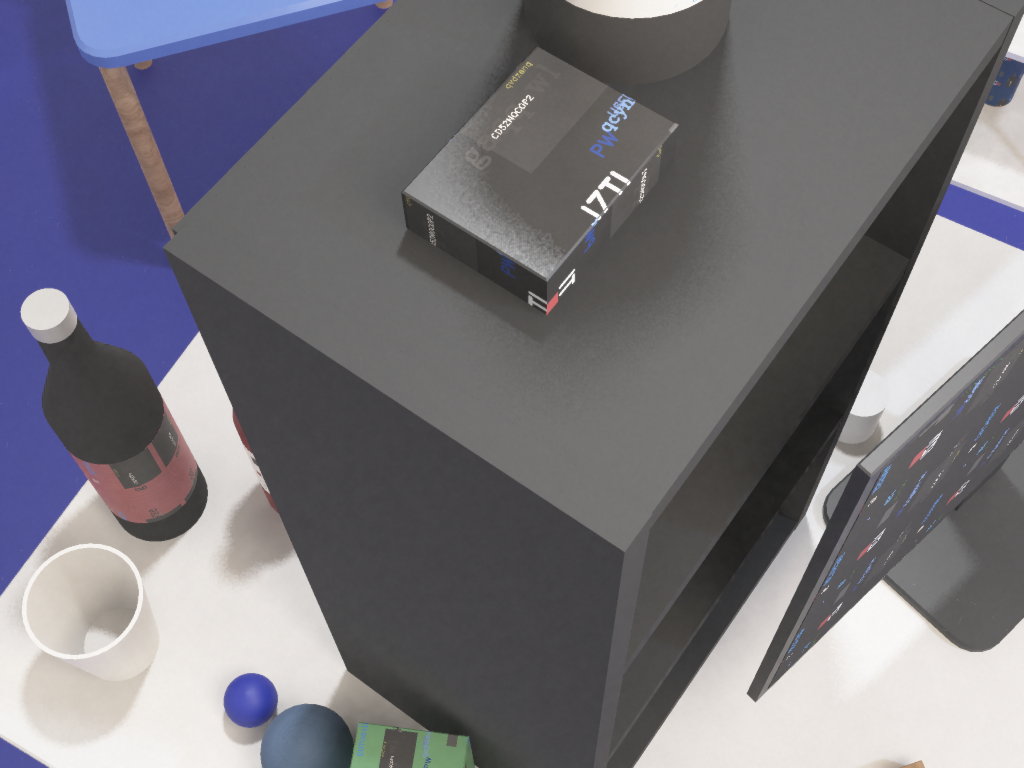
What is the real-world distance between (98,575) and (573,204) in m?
0.655

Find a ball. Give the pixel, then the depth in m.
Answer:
[250, 700], 1.028 m

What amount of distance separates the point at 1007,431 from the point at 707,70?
38.8 centimetres

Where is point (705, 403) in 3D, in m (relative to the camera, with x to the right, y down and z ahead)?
(0.071, 0.007, 0.517)

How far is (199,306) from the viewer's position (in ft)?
1.912

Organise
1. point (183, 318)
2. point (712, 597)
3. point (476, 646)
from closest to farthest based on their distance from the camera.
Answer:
point (476, 646)
point (712, 597)
point (183, 318)

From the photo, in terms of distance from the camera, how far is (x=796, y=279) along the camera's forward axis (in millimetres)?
541

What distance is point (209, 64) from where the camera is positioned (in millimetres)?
2146

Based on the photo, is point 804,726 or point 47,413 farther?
point 804,726

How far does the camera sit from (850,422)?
112.4 centimetres

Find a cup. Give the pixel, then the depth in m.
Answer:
(92, 612), 1.086 m

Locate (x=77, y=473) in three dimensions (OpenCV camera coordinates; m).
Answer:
(-0.564, 0.116, 1.836)

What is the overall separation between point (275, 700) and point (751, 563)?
14.74 inches

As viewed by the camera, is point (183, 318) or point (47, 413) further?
point (183, 318)

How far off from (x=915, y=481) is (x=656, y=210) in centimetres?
24.0

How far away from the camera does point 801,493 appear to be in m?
1.064

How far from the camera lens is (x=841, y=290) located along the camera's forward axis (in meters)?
0.760

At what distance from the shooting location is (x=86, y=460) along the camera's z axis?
99.3 cm

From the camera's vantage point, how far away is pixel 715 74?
588 millimetres
